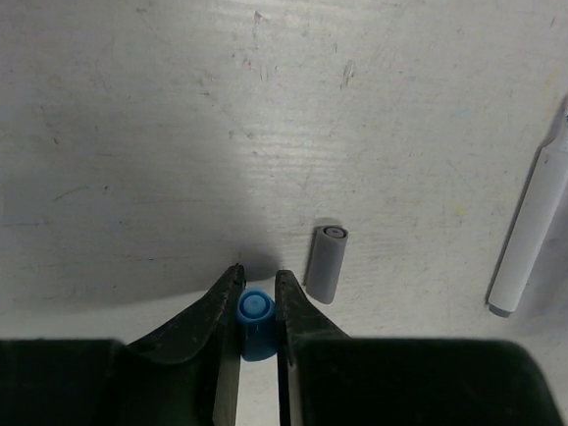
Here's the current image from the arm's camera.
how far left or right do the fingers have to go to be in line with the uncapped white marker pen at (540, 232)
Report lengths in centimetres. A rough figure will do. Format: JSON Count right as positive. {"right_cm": 13}
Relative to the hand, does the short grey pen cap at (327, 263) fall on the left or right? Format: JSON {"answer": "right"}
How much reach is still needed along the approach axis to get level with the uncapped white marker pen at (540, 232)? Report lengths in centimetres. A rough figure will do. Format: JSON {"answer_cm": 3}
